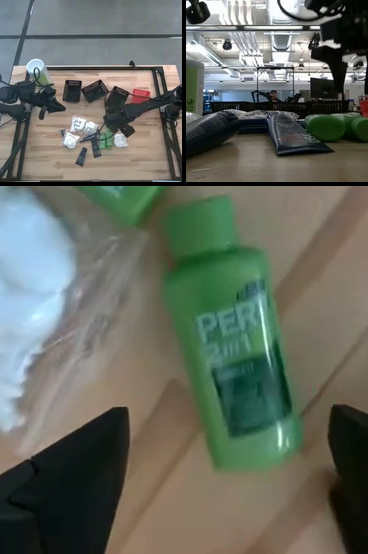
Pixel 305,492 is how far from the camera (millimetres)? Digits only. 191
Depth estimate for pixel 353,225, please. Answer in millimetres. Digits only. 151
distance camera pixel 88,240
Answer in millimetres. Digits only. 143
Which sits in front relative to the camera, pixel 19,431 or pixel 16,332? pixel 16,332
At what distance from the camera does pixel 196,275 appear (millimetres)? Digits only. 127
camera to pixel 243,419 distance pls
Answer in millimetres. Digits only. 138
